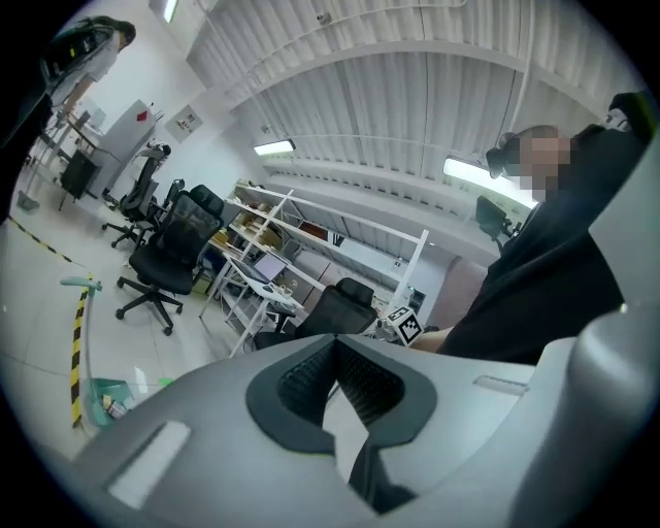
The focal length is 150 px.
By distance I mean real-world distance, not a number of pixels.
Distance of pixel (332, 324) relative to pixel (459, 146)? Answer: Roughly 2.32m
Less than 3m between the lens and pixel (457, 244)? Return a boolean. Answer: True
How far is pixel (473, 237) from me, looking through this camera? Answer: Roughly 1.81m
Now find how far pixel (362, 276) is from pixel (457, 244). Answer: Roughly 1.60m
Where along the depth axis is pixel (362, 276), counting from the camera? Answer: Roughly 2.10m
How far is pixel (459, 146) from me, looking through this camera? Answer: Roughly 1.21m
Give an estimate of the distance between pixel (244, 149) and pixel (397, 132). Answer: Roughly 3.44m
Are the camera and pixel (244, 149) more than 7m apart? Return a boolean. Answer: False
